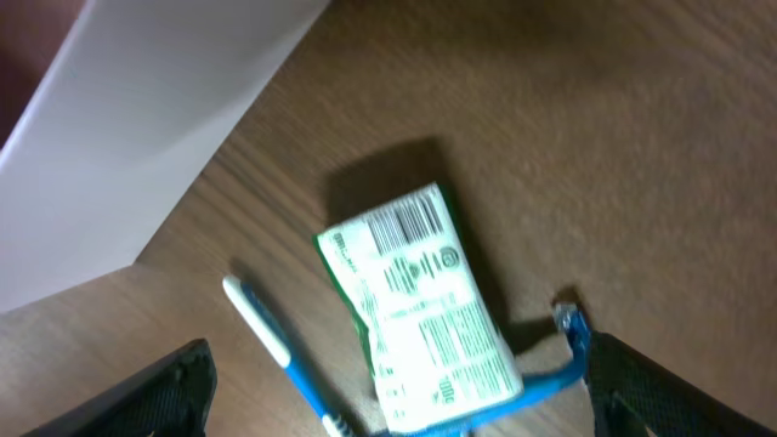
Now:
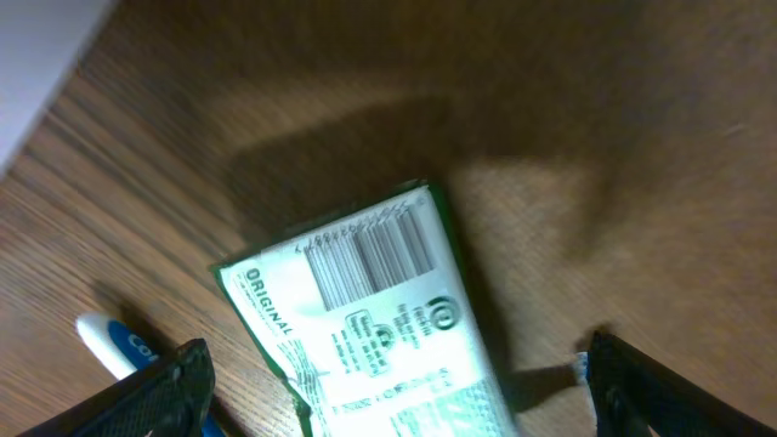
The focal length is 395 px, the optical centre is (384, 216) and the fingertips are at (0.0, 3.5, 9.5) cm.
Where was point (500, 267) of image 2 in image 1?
[492, 245]
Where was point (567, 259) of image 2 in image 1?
[537, 237]
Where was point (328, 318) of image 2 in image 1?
[381, 260]
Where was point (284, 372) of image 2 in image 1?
[353, 303]
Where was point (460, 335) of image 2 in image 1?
[460, 271]
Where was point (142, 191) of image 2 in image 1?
[267, 199]
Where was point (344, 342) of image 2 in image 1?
[390, 274]
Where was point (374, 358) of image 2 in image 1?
[408, 283]
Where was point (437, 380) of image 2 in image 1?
[446, 299]
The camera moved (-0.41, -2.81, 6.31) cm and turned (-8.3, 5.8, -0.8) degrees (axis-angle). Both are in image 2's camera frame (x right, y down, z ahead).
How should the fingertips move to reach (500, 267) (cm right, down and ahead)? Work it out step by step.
Match in image 1: (492, 245)
Lens distortion: small
Corrected for the turn = (492, 245) rotated by (8.3, -5.8, 0.8) degrees = (450, 189)
Disparity in y = 189 - 267 = -78 px
Pixels from centre = 189 - 216 = -27 px
Depth = (focal length · move down - pixels from centre · move ahead) / disparity = (395 · (-2.81) - (-27) · 6.31) / (-78) = (-1109.95 - (-170.37)) / (-78) = -939.58 / (-78) = 12.0 cm
Right of the camera = (x - centre x) · depth / focal length = (500 - 384) · 12.0 / 395 = 3.5 cm
Down from the camera = (y - centre y) · depth / focal length = (267 - 216) · 12.0 / 395 = 1.5 cm
From the fingertips = (right, down, depth) - fingertips = (3.5, 1.5, 12.0) - (0.0, 3.5, 9.5) = (3.5, -2.0, 2.5) cm
Between the fingers? no
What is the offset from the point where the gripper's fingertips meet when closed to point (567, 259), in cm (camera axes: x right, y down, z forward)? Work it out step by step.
Match in image 1: (537, 237)
Lens distortion: small
Corrected for the turn = (537, 237) rotated by (8.3, -5.8, 0.8) degrees = (493, 182)
Disparity in y = 182 - 259 = -77 px
Pixels from centre = 182 - 216 = -34 px
Depth = (focal length · move down - pixels from centre · move ahead) / disparity = (395 · (-2.81) - (-34) · 6.31) / (-77) = (-1109.95 - (-214.54)) / (-77) = -895.41 / (-77) = 11.6 cm
Right of the camera = (x - centre x) · depth / focal length = (567 - 384) · 11.6 / 395 = 5.4 cm
Down from the camera = (y - centre y) · depth / focal length = (259 - 216) · 11.6 / 395 = 1.3 cm
From the fingertips = (right, down, depth) - fingertips = (5.4, 1.3, 11.6) - (0.0, 3.5, 9.5) = (5.4, -2.2, 2.1) cm
Between the fingers? no
